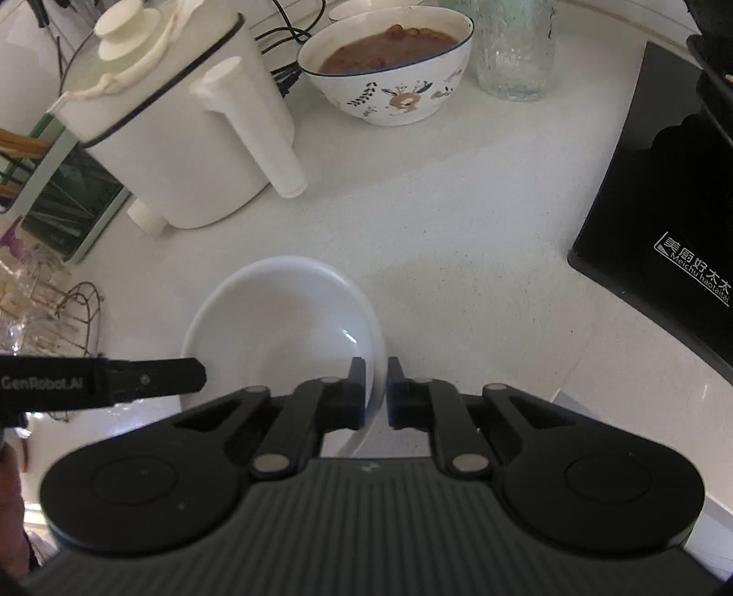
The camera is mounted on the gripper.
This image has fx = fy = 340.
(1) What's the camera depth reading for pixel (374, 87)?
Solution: That's 8 inches.
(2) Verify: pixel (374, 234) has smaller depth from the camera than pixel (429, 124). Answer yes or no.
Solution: yes
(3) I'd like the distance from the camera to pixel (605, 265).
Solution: It's 7 inches away.
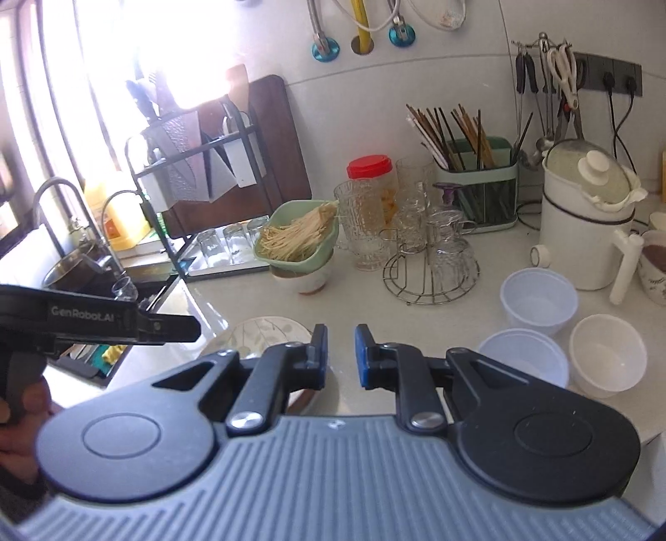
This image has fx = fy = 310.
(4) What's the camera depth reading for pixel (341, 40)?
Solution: That's 20 inches.
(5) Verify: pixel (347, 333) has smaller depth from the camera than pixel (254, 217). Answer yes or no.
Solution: yes
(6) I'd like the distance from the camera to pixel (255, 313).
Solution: It's 21 inches away.
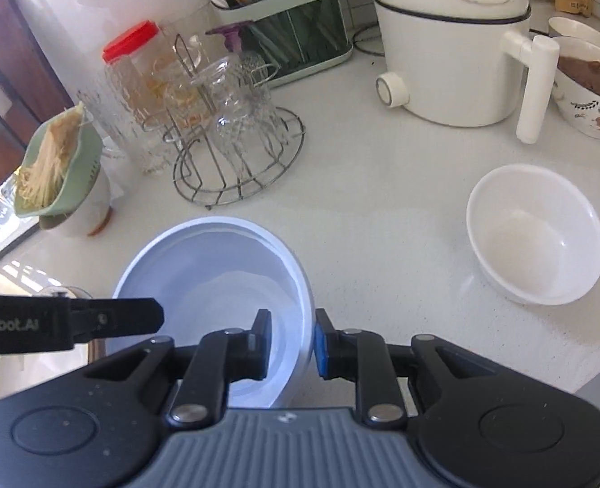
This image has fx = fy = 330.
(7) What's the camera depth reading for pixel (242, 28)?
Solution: That's 14 inches.
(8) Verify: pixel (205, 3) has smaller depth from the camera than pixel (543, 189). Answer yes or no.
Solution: no
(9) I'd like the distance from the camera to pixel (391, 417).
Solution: It's 2 inches away.
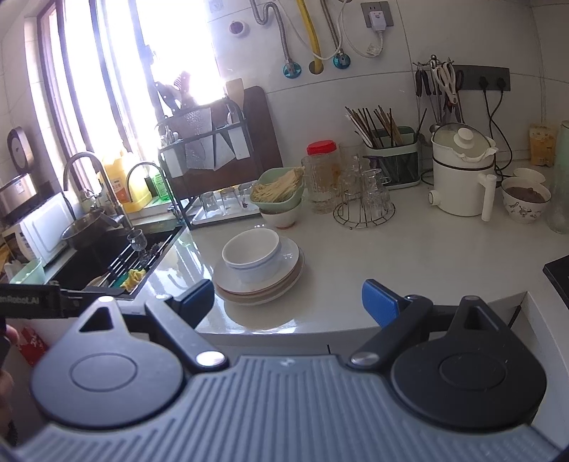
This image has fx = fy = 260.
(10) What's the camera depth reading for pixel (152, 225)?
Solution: That's 38 inches.
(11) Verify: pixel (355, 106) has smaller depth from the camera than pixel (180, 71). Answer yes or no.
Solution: no
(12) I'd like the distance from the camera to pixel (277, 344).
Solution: It's 16 inches away.
